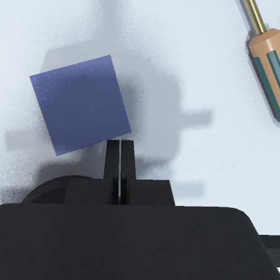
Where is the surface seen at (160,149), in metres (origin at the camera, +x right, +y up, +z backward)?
(0.012, -0.005, -0.157)

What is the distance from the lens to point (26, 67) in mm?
130

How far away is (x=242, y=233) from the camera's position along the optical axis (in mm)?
65

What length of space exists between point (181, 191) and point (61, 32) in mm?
111

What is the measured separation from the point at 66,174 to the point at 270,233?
14.2 cm

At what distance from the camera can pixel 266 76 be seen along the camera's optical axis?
158mm

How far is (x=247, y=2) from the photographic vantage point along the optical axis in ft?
0.49

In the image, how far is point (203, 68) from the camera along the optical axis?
157mm

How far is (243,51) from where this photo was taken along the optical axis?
0.16m

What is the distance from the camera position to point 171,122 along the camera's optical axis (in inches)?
6.15

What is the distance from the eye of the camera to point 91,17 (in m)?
0.14

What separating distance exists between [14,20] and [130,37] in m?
0.06

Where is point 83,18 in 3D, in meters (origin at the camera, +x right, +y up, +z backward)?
(-0.028, 0.061, -0.135)

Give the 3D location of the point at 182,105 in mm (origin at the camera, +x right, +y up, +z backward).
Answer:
(24, 20, -157)

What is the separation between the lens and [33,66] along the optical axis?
131mm
